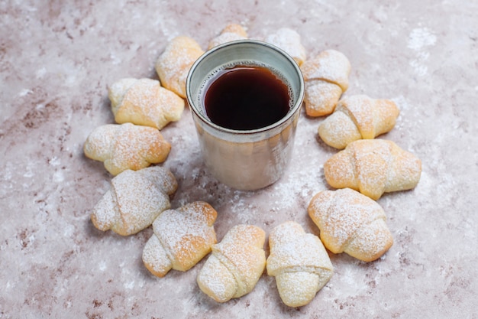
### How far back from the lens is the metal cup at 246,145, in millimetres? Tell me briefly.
496 millimetres from the camera.

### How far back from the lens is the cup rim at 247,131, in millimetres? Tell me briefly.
481 millimetres from the camera.

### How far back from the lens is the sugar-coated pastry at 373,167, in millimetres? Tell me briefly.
532 millimetres from the camera.

